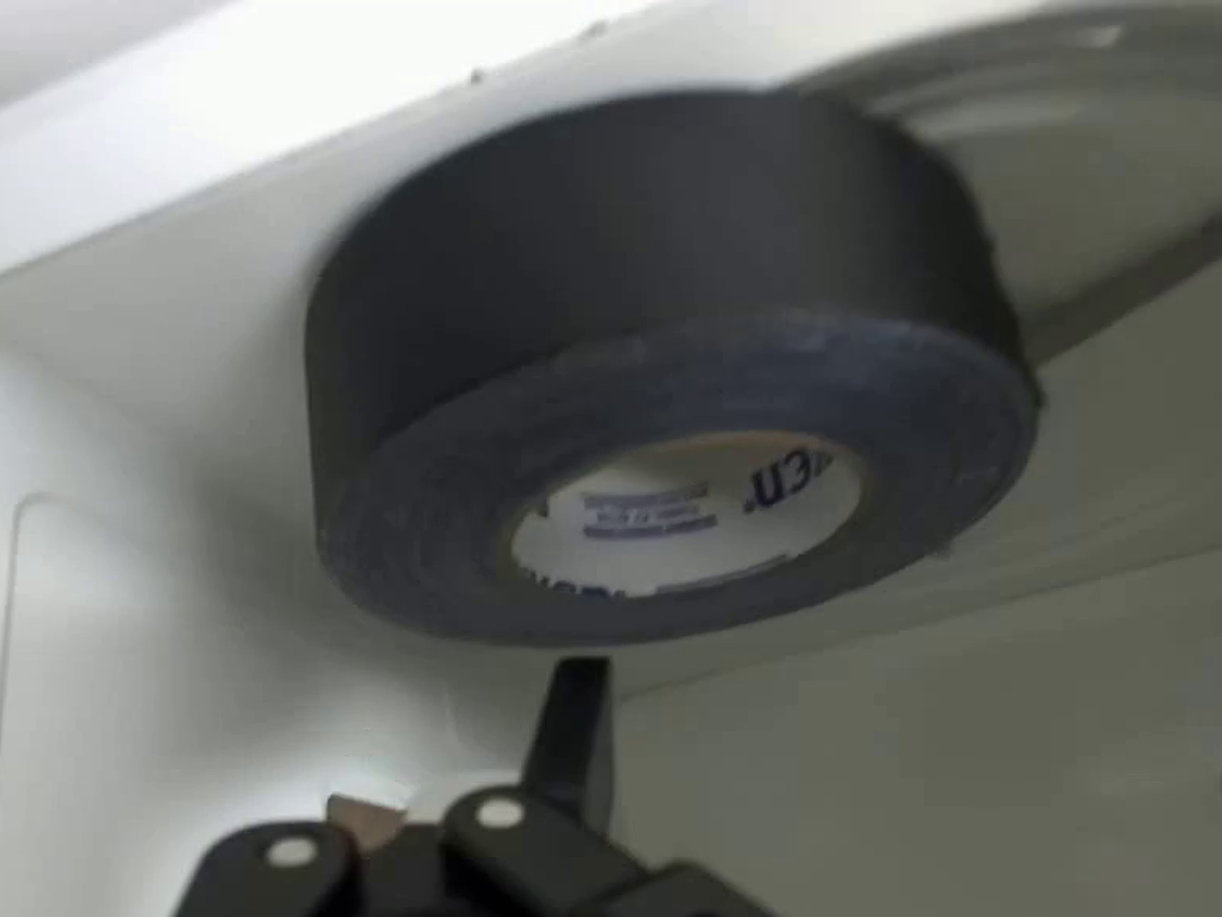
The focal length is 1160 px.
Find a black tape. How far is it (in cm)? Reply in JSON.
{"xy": [674, 371], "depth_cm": 19.6}
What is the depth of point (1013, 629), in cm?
47.5
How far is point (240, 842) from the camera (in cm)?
10.7
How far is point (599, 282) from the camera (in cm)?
19.1
